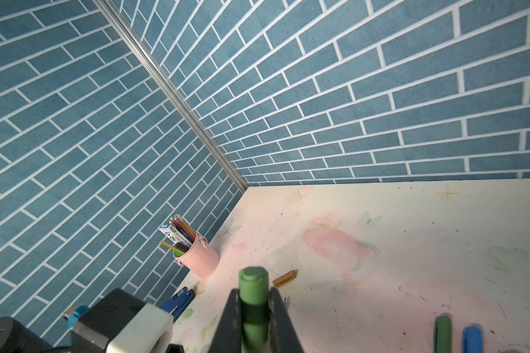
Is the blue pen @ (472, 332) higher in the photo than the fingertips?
No.
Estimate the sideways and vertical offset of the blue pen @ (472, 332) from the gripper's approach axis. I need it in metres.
Move 0.283m to the right and 0.185m down.
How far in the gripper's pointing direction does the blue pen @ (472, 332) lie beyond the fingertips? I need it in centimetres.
8.7cm forward.
